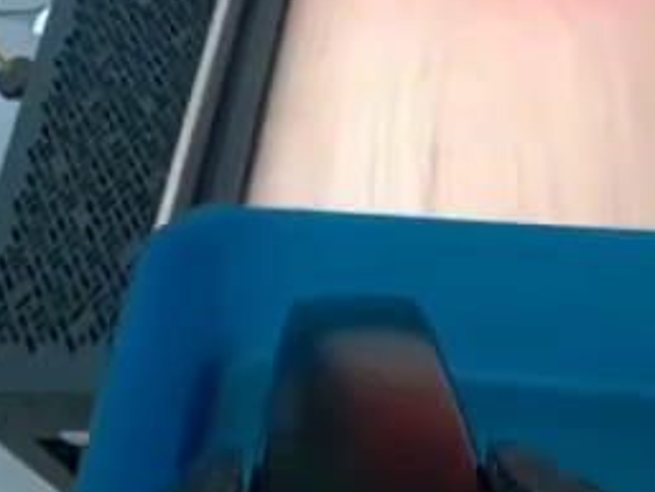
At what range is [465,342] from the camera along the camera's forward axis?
23.6 cm

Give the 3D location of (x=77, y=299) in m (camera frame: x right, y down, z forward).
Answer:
(-0.182, 0.039, 0.591)

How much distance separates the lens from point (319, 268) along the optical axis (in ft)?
0.724

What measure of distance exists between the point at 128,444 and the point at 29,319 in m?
0.429

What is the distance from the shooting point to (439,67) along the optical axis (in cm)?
31.9

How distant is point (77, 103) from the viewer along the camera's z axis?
0.701 meters

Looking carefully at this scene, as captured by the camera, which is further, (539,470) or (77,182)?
(77,182)

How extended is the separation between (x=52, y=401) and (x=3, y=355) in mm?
51

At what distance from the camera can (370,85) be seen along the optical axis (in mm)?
317

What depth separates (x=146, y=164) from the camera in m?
0.656

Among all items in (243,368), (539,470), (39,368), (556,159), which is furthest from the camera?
(39,368)

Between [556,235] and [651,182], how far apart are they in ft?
0.329

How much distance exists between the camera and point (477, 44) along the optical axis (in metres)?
0.324

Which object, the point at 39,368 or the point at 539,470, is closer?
the point at 539,470

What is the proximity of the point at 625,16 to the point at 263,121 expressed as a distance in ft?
0.464

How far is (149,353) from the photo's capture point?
0.663ft

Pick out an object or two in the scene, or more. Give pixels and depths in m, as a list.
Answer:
- dark stapler [363, 404]: 0.103 m

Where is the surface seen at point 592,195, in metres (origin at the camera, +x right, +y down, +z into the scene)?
(0.087, -0.016, 0.281)
